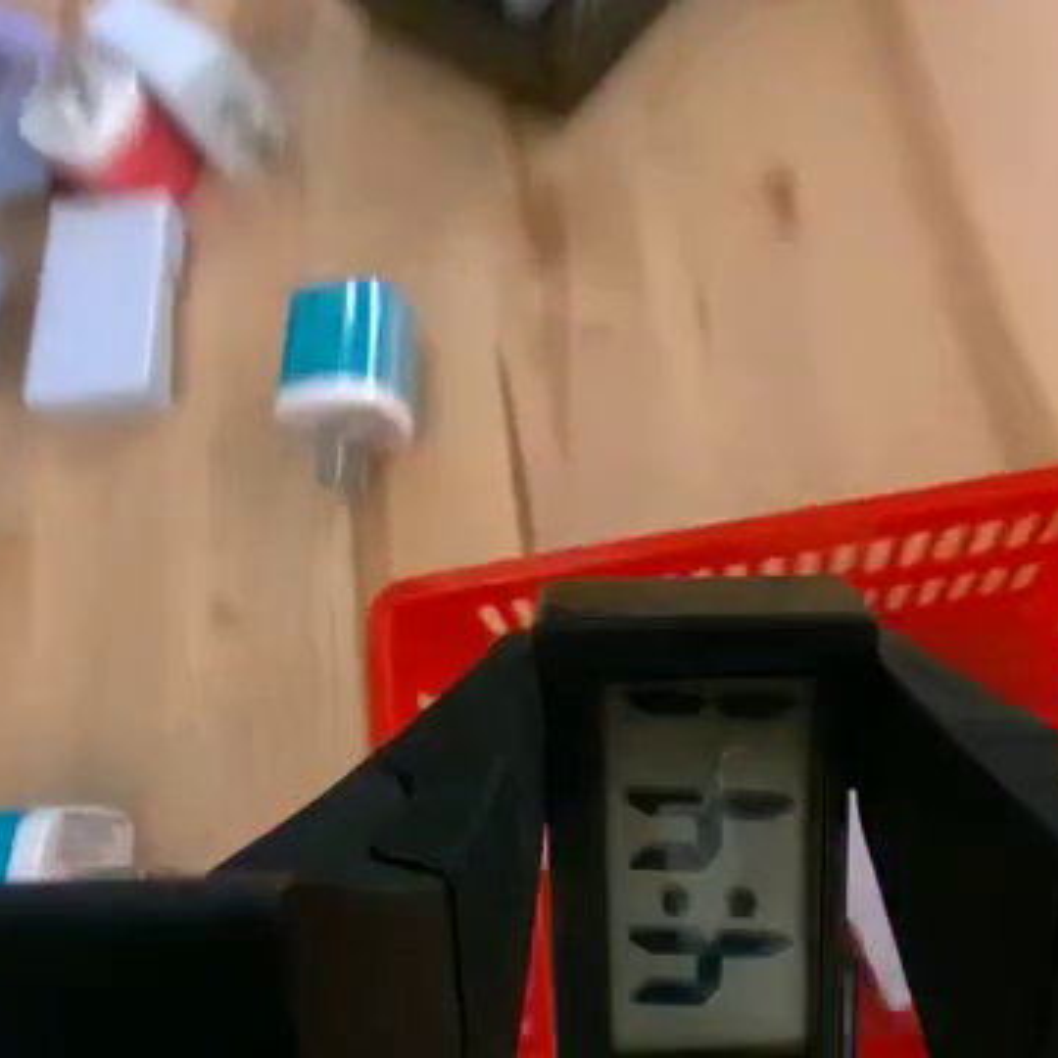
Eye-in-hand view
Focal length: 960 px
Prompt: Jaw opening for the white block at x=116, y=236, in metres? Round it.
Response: About 0.04 m

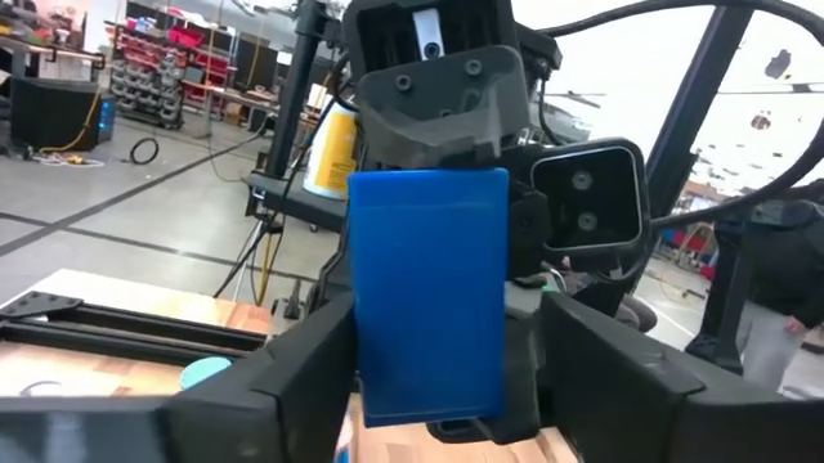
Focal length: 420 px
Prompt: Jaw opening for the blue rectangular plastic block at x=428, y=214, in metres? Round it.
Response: About 0.03 m

